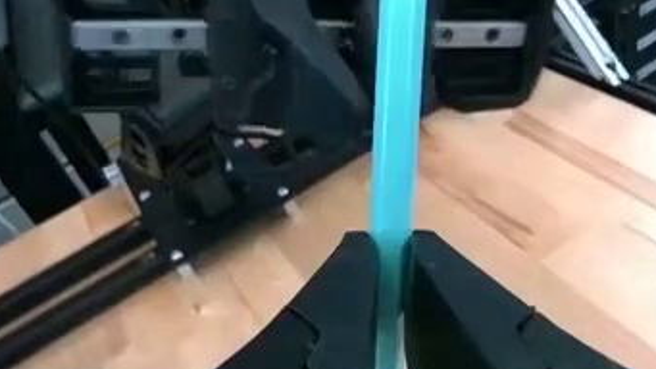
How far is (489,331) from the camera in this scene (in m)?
0.069

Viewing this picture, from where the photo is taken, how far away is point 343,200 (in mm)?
563

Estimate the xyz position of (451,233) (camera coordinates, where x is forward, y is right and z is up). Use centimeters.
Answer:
(49.8, 9.8, -3.8)

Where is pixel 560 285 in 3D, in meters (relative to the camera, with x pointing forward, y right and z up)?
(0.434, 0.162, -0.070)

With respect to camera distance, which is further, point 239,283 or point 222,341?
point 239,283

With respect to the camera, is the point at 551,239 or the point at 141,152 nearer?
the point at 551,239

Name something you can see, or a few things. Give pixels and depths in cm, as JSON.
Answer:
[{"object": "teal pencil", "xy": [399, 49], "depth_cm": 10.0}]

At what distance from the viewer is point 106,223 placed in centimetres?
61.6

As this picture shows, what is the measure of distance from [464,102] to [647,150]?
1.042 feet

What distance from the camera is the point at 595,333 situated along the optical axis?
40.0 cm

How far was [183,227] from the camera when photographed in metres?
0.558

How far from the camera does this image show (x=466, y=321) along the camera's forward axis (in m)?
0.072

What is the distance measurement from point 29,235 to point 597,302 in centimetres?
53.5

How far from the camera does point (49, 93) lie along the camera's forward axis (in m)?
0.764

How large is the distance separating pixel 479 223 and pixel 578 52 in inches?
8.92

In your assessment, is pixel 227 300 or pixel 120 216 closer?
pixel 227 300

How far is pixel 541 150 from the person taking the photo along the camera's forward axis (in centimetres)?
54.0

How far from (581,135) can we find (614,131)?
1.06 inches
